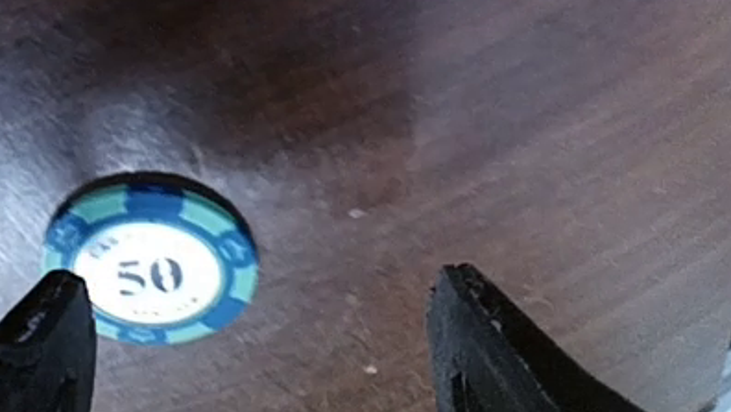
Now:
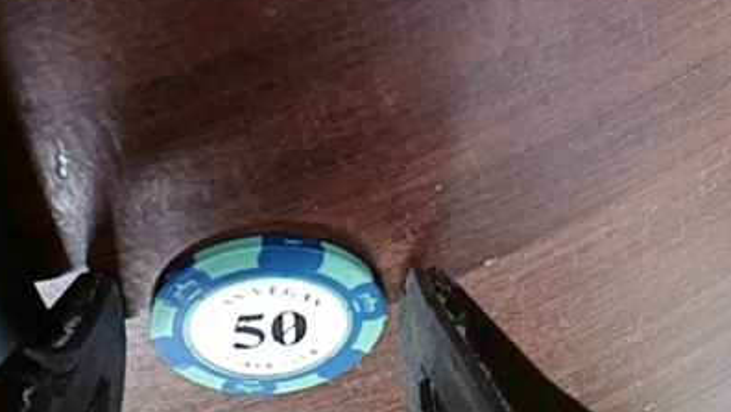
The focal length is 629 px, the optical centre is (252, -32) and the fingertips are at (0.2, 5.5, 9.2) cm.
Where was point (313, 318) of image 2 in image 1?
[187, 265]
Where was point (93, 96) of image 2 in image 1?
out of view
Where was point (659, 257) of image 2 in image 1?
[543, 215]
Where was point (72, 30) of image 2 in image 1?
out of view
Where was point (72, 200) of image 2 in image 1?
out of view
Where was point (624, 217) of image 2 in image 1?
[493, 172]
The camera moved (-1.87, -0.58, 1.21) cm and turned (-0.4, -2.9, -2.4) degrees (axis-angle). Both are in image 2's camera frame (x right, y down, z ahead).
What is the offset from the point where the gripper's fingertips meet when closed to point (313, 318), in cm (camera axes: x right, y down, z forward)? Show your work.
In image 1: (187, 265)
Lens distortion: too large to triangulate
Depth by eye ≈ 9.0 cm
Right of the camera ≈ 1.0 cm
Down from the camera ≈ 5.6 cm
From the fingertips = (right, down, depth) - fingertips = (1.0, 5.6, 9.0) - (0.2, 5.5, 9.2) = (0.8, 0.1, -0.2) cm
Between the fingers? yes
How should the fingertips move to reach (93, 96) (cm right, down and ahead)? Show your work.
In image 1: out of view, so can't triangulate
Depth by eye ≈ 8.2 cm
Right of the camera = (x - centre x) * depth / focal length = (93 - 252) * 8.2 / 629 = -2.1 cm
Down from the camera = (y - centre y) * depth / focal length = (96 - (-32)) * 8.2 / 629 = 1.7 cm
From the fingertips = (right, down, depth) - fingertips = (-2.1, 1.7, 8.2) - (0.2, 5.5, 9.2) = (-2.3, -3.8, -1.0) cm
Between the fingers? no
